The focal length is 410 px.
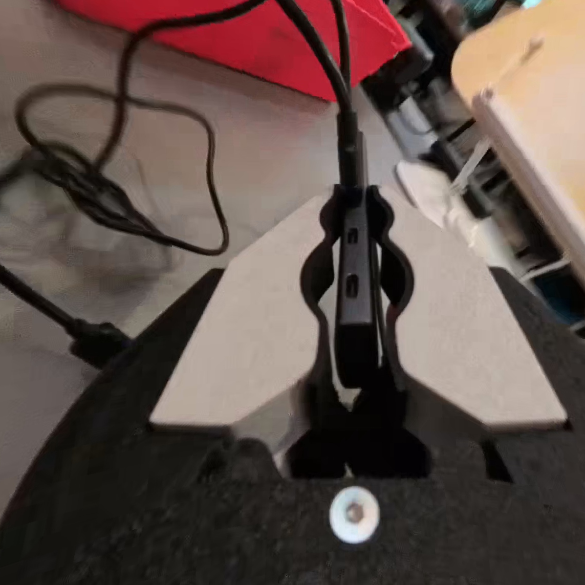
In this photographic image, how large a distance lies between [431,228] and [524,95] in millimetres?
353

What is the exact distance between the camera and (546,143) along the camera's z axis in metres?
0.34

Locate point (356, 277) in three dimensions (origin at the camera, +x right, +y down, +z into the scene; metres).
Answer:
(0.016, -0.004, 0.098)

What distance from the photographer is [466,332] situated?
76 mm

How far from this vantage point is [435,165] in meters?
0.56

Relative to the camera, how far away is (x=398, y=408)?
78mm

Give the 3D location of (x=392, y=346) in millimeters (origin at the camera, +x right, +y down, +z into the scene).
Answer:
(19, 10, 76)

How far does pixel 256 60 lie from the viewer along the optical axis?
0.33 m

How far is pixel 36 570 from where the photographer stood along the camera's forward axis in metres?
0.06

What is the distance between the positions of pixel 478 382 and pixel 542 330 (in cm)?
1.9

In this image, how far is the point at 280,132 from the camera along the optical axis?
1.112 feet

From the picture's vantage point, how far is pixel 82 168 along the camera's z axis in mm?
214

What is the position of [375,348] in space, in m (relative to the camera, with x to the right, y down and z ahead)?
(0.019, 0.011, 0.089)

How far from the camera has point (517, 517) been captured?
0.05m

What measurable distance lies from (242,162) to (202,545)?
0.878ft
